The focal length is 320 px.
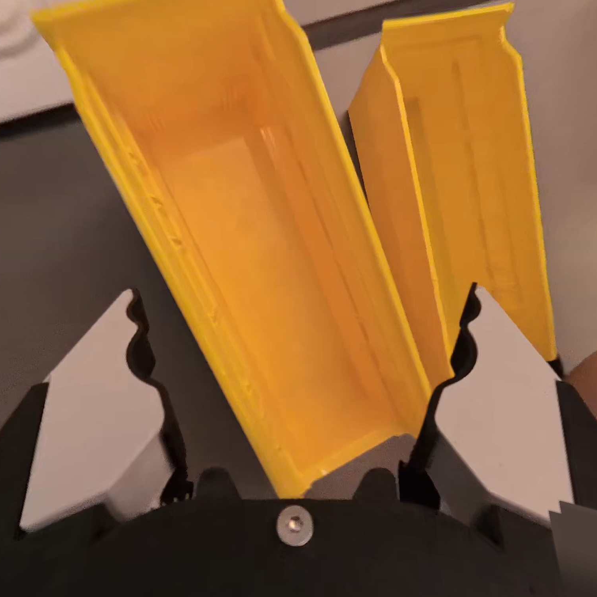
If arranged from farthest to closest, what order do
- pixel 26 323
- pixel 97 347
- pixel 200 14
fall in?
pixel 26 323 → pixel 200 14 → pixel 97 347

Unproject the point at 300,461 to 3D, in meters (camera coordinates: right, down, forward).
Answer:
(0.002, 0.126, 0.245)

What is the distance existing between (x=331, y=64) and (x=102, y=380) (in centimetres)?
33.9

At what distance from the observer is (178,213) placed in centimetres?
22.5

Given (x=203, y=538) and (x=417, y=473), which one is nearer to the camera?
(x=203, y=538)

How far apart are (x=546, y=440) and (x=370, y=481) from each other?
0.039 meters

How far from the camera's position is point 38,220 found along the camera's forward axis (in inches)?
10.48

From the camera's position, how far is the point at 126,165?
151 millimetres

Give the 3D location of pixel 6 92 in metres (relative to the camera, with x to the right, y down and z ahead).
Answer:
(-0.222, -0.156, 0.250)

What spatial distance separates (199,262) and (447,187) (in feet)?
0.853

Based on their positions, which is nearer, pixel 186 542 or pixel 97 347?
pixel 186 542

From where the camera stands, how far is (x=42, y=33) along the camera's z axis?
13.2cm

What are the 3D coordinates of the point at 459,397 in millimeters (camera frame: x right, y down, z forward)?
(39, 23, 75)

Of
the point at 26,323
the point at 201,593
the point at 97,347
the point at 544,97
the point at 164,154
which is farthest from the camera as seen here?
the point at 544,97

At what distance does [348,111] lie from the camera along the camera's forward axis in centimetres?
30.7

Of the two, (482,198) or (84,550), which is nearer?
(84,550)

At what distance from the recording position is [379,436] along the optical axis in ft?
0.801

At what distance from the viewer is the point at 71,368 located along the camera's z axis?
8.6 centimetres

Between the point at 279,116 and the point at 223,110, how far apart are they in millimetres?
58

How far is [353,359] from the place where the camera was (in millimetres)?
278

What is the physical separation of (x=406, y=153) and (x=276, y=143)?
9.2 cm

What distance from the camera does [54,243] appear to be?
0.886 feet

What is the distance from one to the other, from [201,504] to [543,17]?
1.750ft
